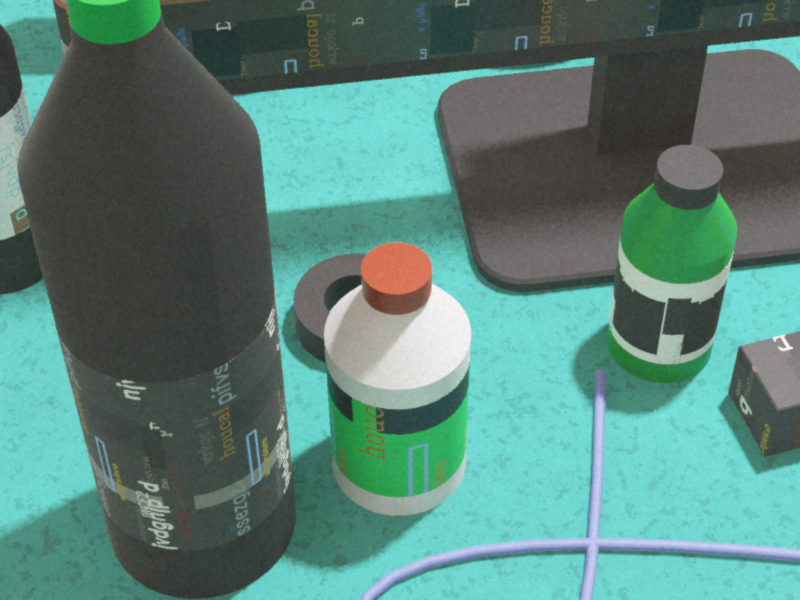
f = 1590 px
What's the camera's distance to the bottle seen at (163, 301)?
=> 57.3 cm.
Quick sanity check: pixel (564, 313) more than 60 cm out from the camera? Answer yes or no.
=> Yes.
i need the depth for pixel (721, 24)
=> 83.2 cm.
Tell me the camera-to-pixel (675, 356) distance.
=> 78.8 cm.
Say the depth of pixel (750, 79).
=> 94.5 cm.
